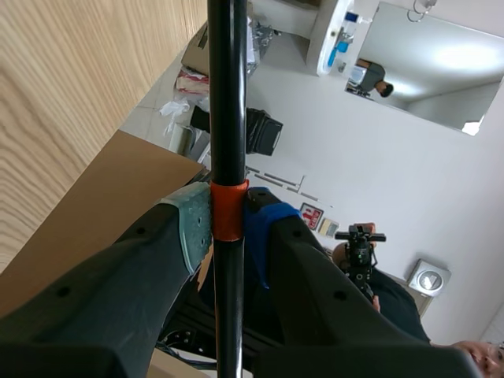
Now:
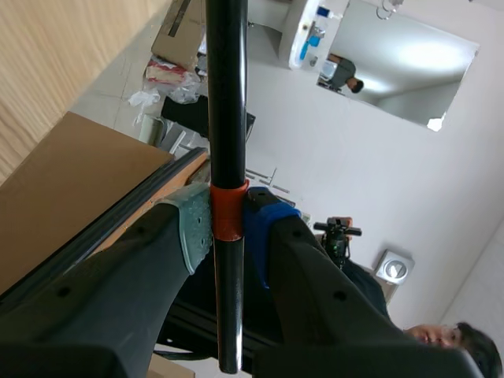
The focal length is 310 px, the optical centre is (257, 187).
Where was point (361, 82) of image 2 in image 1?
[391, 85]
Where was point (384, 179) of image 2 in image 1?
[417, 187]
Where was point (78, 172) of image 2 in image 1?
[116, 184]
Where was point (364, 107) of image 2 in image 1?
[393, 112]
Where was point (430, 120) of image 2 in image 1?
[466, 124]
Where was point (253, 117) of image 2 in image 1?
[281, 124]
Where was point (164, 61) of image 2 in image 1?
[194, 72]
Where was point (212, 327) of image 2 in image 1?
hidden
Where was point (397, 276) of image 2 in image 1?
[431, 288]
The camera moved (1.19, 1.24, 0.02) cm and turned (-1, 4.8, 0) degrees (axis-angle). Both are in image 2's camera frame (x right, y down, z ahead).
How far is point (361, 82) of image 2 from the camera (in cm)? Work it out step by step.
Same point in image 1: (391, 85)
Lens distortion: small
Without the rotation = (391, 85) rotated by (1, -4.8, 0) degrees = (362, 82)
Shift in x = 362 - 361 = 1 px, too small to triangulate
Depth ≈ 211.9 cm
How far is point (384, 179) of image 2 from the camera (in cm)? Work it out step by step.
Same point in image 1: (417, 187)
Lens distortion: small
Without the rotation = (417, 187) rotated by (1, -4.8, 0) degrees = (385, 182)
Shift in y = 182 - 179 = 3 px, too small to triangulate
Depth ≈ 222.9 cm
